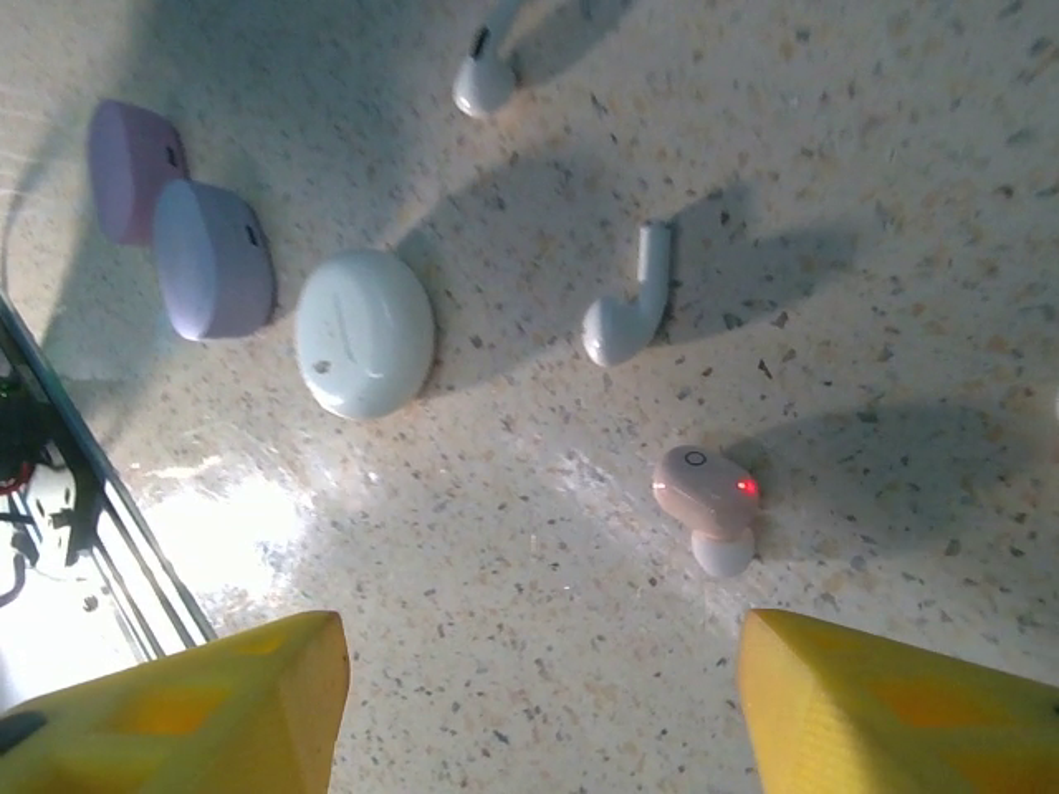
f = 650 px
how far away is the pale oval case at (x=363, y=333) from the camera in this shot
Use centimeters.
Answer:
~17.4 cm
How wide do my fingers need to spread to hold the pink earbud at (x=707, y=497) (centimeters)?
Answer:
~1.6 cm
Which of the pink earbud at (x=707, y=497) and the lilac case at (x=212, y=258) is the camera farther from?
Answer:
the lilac case
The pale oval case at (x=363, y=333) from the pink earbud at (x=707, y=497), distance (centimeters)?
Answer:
~10.0 cm
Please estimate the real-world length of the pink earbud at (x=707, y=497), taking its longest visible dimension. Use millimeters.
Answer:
~27 mm
